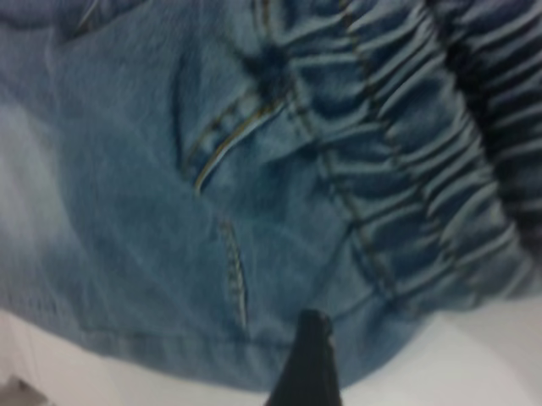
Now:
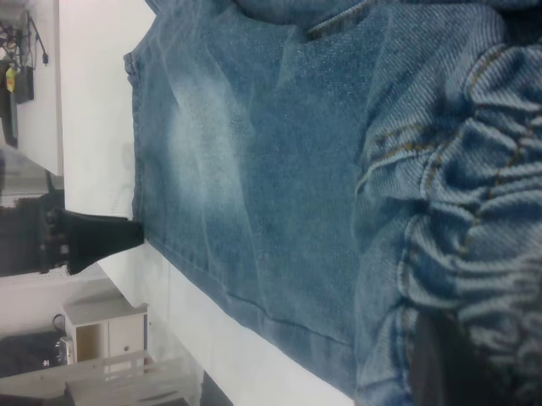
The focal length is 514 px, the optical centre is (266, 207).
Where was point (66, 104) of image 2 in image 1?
out of view
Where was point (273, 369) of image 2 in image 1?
[142, 389]
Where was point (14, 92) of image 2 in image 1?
out of view
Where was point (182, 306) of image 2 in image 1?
[46, 362]
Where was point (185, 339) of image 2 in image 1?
[58, 397]
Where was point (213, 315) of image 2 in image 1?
[76, 359]
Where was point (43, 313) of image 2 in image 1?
out of view
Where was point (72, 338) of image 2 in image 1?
out of view
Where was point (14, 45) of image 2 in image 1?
out of view
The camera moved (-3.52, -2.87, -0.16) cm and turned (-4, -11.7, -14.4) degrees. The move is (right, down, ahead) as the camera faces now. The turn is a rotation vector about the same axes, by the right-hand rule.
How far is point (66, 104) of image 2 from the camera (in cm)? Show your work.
Match in image 1: out of view, so can't triangulate
Depth by eye ≈ 80.7 cm
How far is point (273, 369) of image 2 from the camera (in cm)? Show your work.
Match in image 1: (142, 389)
Lens distortion: small
Without the rotation = (142, 389) rotated by (4, 11.7, 14.4) degrees = (215, 323)
Shift in x = 215 - 273 = -58 px
Pixels from centre = 215 - 266 = -51 px
Depth = (focal length · move right - pixels from centre · move ahead) / shift = (514 · (-3.52) - (-51) · (-0.16)) / (-58) = (-1809.28 - 8.16) / (-58) = -1817.44 / (-58) = 31.3 cm
